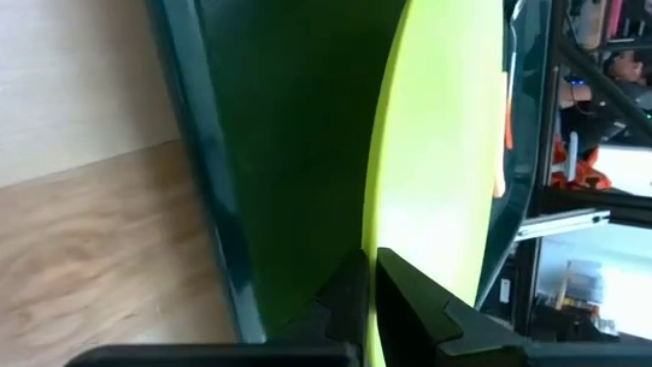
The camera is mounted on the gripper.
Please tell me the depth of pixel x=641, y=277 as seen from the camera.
347.6 cm

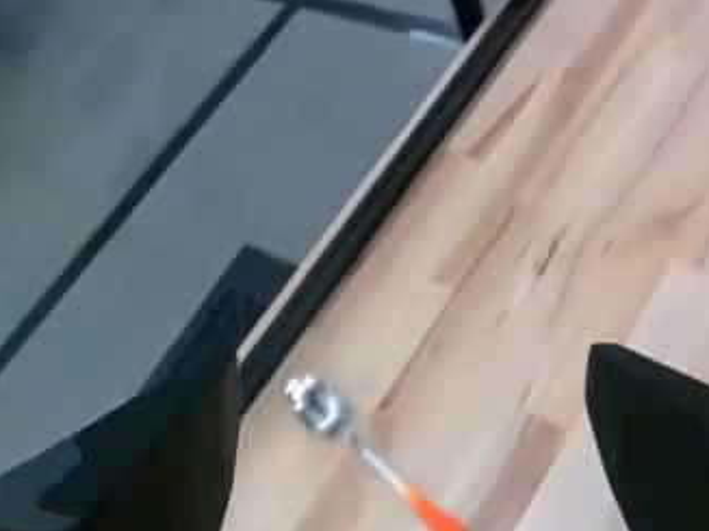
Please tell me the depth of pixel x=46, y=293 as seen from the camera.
205.1 cm

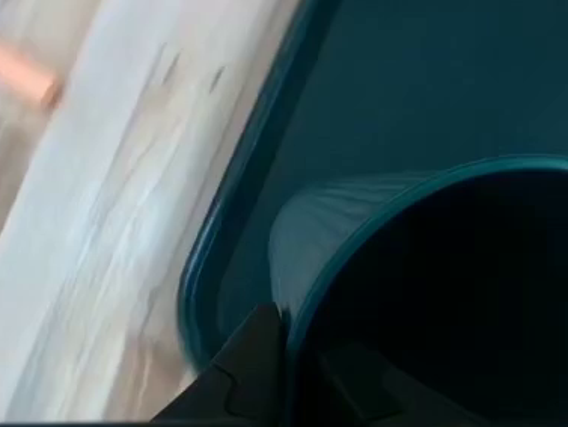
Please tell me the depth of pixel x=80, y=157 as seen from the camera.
27.9 cm

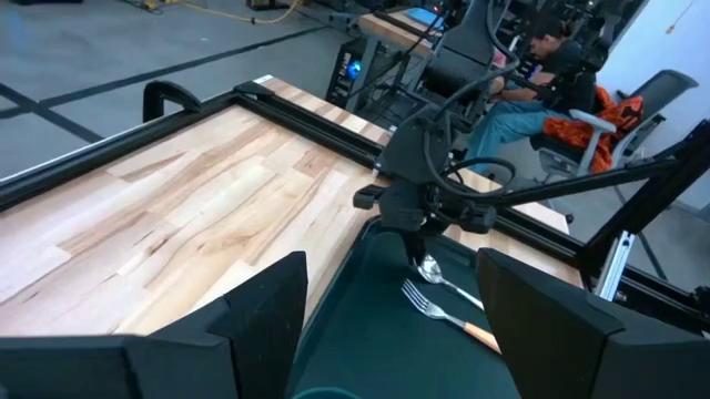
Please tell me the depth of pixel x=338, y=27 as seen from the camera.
479.4 cm

